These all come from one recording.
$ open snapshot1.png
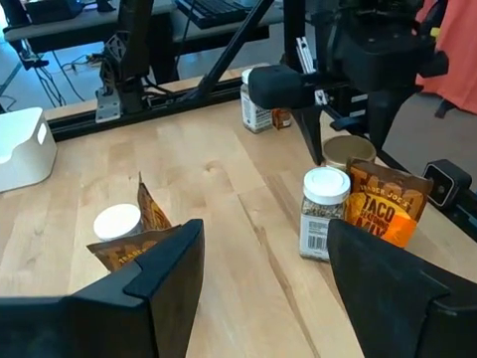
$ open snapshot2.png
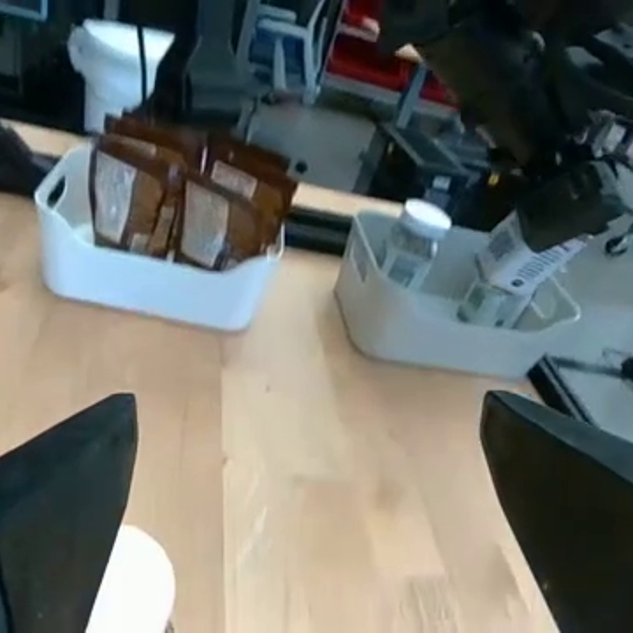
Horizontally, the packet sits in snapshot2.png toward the left.
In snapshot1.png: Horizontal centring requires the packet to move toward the left.
